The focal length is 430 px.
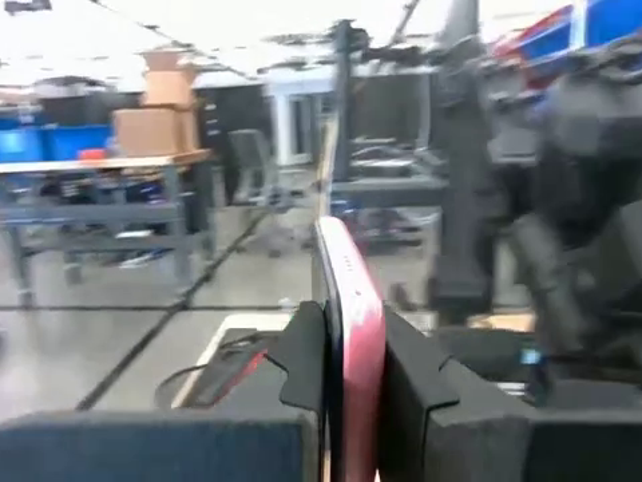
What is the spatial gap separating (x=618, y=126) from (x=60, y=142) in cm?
365.7

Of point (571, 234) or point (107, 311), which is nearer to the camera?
point (571, 234)

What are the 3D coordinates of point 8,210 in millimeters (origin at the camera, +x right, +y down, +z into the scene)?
(-2573, -248, 3430)

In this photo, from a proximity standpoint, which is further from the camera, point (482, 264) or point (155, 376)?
point (155, 376)

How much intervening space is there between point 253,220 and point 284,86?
5.151 feet

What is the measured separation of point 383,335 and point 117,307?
388.8 centimetres

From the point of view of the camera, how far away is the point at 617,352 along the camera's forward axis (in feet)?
0.643

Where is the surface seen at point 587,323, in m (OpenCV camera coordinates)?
(0.124, 0.038, 0.205)

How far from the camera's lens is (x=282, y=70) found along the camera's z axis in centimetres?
485.8

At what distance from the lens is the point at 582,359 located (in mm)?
205

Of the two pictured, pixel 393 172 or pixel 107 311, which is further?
pixel 107 311

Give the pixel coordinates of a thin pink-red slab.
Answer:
(348,322)

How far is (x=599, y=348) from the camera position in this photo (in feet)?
0.657

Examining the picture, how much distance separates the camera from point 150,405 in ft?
7.346

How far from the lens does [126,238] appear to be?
3.740m

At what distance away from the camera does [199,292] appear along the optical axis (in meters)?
3.742

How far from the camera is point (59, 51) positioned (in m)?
4.298

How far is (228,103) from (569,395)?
5.115m
